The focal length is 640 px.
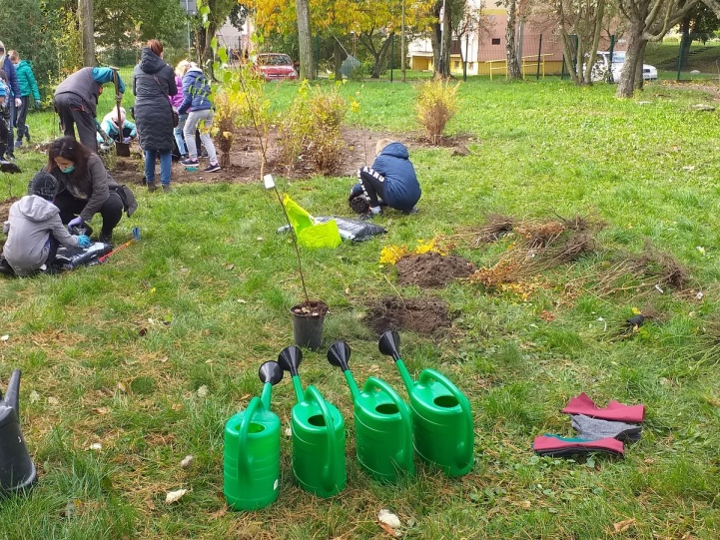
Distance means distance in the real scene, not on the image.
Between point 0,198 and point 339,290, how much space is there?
16.4 ft

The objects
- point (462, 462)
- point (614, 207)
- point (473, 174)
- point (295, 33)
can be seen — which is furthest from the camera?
point (295, 33)

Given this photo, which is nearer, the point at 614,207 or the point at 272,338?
the point at 272,338

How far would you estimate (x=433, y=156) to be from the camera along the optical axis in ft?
32.4

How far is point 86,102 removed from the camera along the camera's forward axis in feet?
25.0

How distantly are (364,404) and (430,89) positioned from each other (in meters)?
9.19

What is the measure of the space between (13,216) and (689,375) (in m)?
4.88

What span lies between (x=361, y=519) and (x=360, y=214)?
4.71 meters

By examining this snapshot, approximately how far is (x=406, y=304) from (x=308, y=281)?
2.98 ft

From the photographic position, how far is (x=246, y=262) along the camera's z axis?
554cm

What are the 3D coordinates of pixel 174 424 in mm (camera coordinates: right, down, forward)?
(-948, 789, 3216)

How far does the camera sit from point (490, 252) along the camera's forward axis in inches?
219

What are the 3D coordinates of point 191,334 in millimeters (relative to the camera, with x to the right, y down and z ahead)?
(-1121, 431, 4193)

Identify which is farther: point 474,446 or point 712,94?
point 712,94

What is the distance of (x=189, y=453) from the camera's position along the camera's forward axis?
9.80ft

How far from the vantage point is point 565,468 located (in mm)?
2905

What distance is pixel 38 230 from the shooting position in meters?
4.93

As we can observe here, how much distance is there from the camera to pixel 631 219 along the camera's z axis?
6373mm

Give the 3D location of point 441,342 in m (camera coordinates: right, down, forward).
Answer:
(0.52, 0.47, 4.13)

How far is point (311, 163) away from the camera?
933 cm

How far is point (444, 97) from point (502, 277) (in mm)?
6694

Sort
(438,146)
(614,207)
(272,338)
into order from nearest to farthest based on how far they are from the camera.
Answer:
(272,338) < (614,207) < (438,146)

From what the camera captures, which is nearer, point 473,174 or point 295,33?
point 473,174
